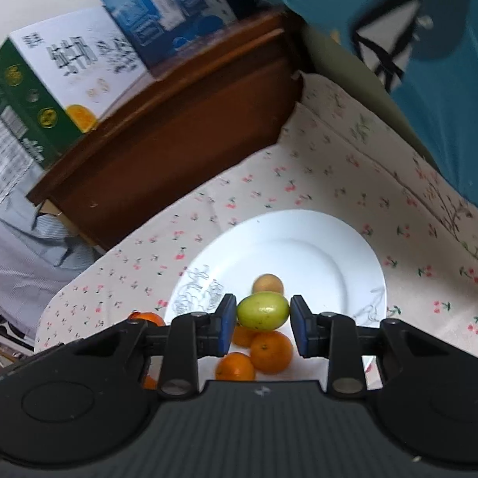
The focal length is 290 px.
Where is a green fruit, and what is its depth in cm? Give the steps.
Pixel: (264, 311)
Opposite edges: (263, 291), (263, 330)
Apparent span = 330 - 291 = 39 px
True span ≈ 2.0 cm
Depth = focal length × true span / apparent span = 290 × 2.0 / 39 = 14.9 cm
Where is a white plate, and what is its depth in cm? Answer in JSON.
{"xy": [323, 262], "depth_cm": 24.5}
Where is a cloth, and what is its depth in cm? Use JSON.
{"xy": [433, 244], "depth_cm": 19.7}
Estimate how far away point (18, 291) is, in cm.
54.1
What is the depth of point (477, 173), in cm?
11.6
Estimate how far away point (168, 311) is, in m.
0.277
